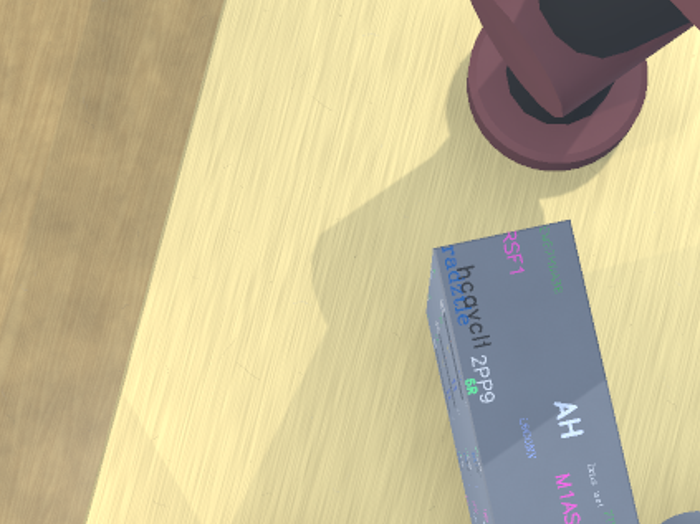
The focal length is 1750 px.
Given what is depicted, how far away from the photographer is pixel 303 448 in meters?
0.951

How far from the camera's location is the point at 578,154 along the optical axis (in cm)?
93.0

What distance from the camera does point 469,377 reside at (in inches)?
25.86

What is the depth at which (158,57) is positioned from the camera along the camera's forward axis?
1857 mm

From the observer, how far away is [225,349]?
37.74 inches

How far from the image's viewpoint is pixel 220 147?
97.1 cm

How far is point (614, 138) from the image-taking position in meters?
0.931

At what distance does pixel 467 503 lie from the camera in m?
0.941
